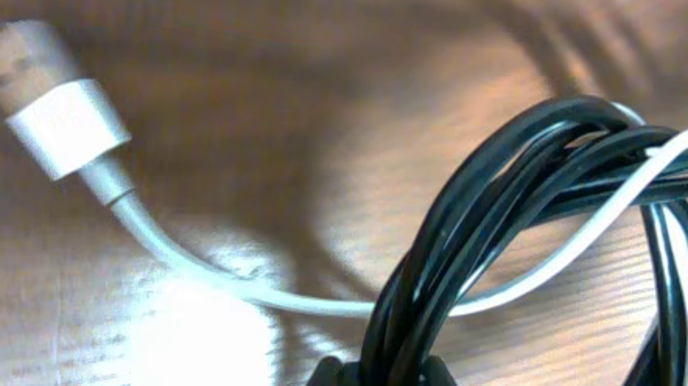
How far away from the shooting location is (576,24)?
5.26 inches

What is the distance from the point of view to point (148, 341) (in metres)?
0.116

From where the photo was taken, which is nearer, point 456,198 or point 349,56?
point 456,198

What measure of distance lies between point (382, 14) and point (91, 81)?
0.062 meters

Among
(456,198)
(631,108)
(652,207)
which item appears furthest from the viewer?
(631,108)

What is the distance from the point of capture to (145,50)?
10.3 cm

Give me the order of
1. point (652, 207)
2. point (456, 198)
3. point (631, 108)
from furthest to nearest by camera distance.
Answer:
point (631, 108), point (652, 207), point (456, 198)

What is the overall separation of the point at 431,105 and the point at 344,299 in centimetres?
5.4

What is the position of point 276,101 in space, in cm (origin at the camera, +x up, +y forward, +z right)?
(2.0, 11.3, -1.5)

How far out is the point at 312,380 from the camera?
8.2 centimetres

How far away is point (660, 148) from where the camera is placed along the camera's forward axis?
3.88 inches

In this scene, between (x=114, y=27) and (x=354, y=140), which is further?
(x=354, y=140)

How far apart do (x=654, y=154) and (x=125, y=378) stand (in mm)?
124

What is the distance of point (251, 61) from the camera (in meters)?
0.110

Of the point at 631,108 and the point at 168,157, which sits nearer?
the point at 168,157

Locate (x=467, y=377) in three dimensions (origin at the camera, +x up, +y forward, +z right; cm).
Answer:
(-5.6, 15.0, 3.8)

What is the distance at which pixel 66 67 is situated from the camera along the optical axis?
0.326 feet

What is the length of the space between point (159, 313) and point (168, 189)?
0.029 metres

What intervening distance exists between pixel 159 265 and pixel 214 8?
5.5cm

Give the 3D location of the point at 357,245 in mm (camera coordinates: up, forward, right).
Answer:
(-13, 127, 4)

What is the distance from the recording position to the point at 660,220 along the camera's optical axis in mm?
113

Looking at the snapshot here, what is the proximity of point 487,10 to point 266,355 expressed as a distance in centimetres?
10.2

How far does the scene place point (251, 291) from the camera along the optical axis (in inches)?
4.77
